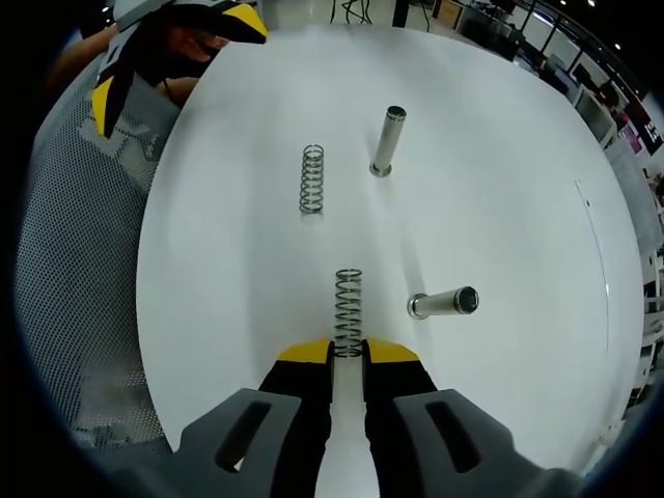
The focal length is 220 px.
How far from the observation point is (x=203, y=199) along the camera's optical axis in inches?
5.88

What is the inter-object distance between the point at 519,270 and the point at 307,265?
0.558ft

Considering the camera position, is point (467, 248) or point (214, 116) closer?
point (467, 248)

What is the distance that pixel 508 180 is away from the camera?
0.549 ft

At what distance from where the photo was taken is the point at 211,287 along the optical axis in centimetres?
12.9

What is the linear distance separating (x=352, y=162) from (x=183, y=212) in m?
0.144

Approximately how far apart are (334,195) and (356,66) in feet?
0.684

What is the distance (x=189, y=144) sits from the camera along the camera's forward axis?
170mm

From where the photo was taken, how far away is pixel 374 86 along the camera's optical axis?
199mm

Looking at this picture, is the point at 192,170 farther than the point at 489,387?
Yes

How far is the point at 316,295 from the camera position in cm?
13.1

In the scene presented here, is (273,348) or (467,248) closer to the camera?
(273,348)

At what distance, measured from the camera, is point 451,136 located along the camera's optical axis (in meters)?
0.179

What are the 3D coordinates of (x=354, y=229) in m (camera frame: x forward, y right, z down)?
(0.144, 0.009, -0.011)

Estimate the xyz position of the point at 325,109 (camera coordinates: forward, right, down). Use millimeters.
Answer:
(182, -15, -131)

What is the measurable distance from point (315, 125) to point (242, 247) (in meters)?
0.123

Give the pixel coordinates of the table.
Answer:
(239,342)

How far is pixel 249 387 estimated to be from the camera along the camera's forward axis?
0.360ft
